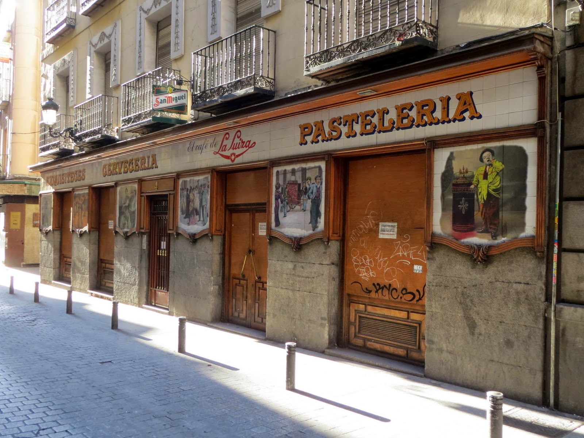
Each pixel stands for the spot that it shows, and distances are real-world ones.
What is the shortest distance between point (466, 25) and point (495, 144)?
5.46 ft

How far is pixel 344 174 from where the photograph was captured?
880 cm

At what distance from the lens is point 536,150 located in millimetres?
6086

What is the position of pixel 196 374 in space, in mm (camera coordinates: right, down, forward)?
(-1343, 2186, 7398)

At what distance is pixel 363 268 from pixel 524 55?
3.91m

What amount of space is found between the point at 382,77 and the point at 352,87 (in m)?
0.58

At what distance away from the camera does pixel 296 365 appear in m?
7.91

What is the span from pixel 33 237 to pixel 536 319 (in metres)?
25.0

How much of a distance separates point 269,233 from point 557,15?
5675mm

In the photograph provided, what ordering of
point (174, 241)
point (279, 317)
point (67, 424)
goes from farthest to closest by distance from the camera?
point (174, 241) → point (279, 317) → point (67, 424)

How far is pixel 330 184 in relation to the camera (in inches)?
338

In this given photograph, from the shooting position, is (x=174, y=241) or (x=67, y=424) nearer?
(x=67, y=424)

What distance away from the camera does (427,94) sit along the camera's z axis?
727 cm

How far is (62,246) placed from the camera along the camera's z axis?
62.1 ft

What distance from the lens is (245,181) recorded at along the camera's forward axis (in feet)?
35.8

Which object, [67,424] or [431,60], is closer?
[67,424]

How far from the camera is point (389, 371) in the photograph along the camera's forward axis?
757cm

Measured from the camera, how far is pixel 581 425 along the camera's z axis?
5.48 meters

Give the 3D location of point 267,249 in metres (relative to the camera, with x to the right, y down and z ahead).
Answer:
(-0.47, 0.59, 10.10)

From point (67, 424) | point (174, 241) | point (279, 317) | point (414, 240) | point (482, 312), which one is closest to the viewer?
point (67, 424)

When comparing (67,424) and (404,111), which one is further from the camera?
(404,111)

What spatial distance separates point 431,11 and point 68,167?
14.3 meters

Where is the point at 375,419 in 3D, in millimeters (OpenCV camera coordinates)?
(895, 2157, 5645)
